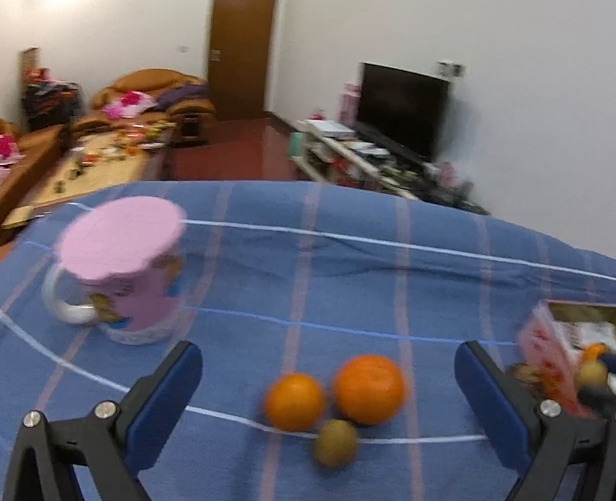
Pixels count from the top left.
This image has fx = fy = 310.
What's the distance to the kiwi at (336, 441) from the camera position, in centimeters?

15 cm

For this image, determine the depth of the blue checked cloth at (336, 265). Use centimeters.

28 cm

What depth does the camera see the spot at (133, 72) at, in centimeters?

282 cm

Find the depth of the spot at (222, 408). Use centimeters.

17 cm

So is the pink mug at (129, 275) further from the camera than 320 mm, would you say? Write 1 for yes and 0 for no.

0

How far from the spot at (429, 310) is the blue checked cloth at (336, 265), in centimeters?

10 cm

